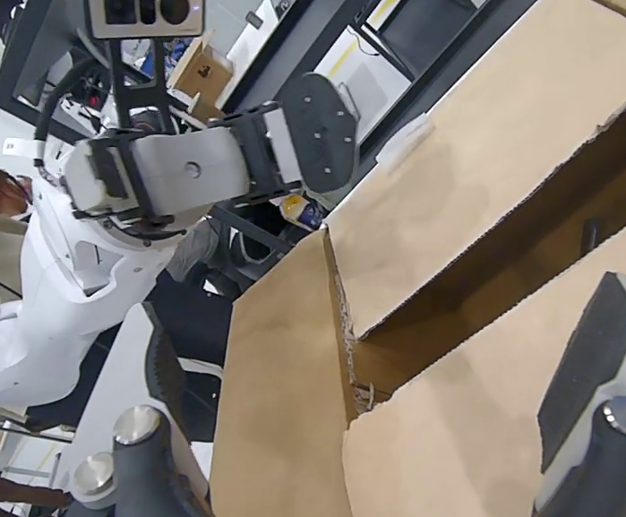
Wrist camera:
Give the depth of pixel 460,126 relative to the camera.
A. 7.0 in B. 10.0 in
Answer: B
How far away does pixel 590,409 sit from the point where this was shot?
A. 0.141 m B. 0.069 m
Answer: B
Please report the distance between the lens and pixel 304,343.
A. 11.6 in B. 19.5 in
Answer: A
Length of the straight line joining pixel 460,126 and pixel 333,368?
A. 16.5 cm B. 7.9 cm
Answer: A
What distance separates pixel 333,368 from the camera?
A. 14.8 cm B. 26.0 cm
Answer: B
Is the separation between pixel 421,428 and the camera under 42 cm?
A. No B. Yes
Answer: B
